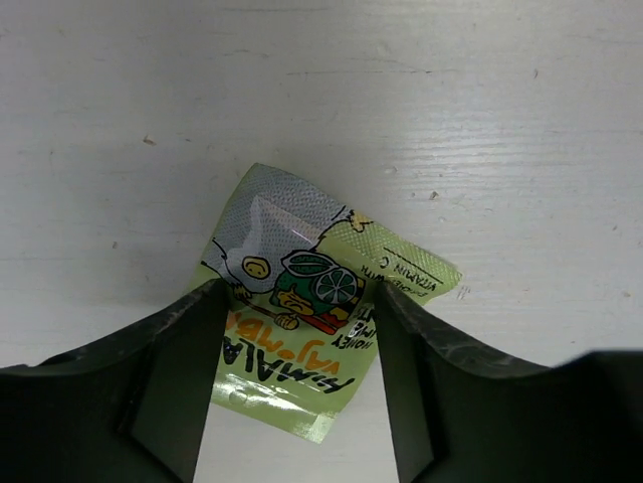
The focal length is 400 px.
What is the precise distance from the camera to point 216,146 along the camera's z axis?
12.6 cm

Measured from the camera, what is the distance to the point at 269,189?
13.2 centimetres

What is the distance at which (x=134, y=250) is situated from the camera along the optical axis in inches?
5.73

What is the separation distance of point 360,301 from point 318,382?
4.8 cm

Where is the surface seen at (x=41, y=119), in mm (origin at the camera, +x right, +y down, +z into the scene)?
(-85, -39, 122)

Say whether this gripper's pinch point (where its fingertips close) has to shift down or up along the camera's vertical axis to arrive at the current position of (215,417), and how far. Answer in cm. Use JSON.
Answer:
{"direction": "down", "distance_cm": 3.3}

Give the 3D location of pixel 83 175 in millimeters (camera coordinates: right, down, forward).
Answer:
(-77, -23, 131)

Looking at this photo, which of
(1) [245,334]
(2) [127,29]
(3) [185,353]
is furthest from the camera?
(1) [245,334]

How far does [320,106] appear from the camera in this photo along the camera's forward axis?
0.394ft

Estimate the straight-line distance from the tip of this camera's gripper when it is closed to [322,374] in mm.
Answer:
43

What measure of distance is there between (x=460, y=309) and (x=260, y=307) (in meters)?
0.080

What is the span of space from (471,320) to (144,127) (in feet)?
0.467

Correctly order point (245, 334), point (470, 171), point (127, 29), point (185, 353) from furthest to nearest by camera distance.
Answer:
point (245, 334) → point (470, 171) → point (127, 29) → point (185, 353)

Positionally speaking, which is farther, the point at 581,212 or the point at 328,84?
the point at 581,212

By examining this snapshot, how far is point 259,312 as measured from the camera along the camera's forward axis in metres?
0.150

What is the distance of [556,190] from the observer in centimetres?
13.4

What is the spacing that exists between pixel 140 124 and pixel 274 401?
0.127 m

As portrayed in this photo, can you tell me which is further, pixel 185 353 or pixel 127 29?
pixel 127 29

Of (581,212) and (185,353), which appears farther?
(581,212)

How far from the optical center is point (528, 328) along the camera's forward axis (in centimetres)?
16.5

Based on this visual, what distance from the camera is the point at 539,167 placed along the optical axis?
130 millimetres

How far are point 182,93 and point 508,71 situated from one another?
3.83 inches

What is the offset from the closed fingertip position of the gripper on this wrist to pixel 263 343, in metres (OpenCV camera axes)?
(-0.015, 0.022, 0.008)

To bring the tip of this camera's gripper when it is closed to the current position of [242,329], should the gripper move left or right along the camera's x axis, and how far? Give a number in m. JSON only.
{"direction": "left", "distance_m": 0.023}

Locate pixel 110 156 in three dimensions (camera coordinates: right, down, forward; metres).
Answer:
(-0.067, -0.029, 0.128)

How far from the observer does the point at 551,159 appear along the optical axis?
0.421 feet
